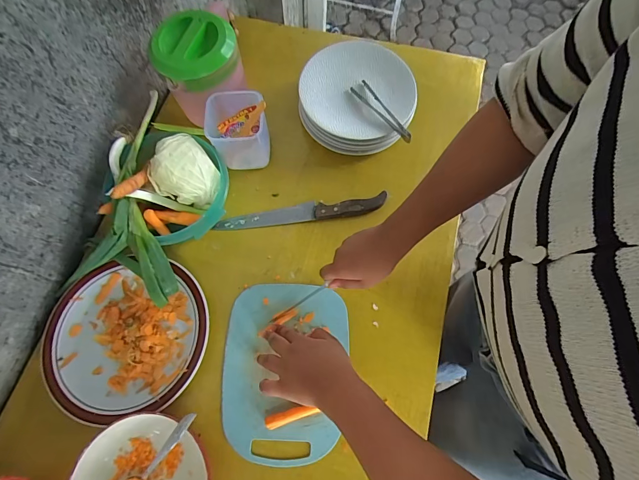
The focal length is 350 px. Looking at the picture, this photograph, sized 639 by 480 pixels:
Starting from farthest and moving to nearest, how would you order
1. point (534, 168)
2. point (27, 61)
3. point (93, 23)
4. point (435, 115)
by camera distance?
point (435, 115)
point (93, 23)
point (27, 61)
point (534, 168)

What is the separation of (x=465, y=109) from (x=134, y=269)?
663 mm

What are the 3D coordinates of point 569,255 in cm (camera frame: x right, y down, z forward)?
(15.2, 0.9, 21.5)

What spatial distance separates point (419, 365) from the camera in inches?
20.64

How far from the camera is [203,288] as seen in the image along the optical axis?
556mm

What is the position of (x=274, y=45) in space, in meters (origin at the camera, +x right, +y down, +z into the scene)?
(-0.090, -0.392, 0.712)

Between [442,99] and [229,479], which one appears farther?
[442,99]

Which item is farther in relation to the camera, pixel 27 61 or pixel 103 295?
pixel 103 295

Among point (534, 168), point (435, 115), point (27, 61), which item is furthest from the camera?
point (435, 115)

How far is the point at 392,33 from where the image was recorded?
1666 millimetres

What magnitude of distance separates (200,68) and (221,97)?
5.1 centimetres

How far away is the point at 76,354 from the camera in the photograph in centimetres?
52.5

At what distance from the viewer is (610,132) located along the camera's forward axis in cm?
20.6

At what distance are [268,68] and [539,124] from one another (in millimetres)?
542

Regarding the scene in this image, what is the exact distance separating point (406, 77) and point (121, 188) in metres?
0.49

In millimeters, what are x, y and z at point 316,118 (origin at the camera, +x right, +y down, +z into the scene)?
(-5, -206, 596)

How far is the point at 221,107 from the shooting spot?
58.4cm

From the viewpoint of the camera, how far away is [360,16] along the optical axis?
5.602ft

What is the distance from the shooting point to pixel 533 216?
244mm

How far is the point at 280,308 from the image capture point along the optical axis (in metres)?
0.55

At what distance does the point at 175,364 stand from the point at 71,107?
0.40m

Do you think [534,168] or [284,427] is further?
[284,427]

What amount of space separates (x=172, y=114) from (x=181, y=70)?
172 mm
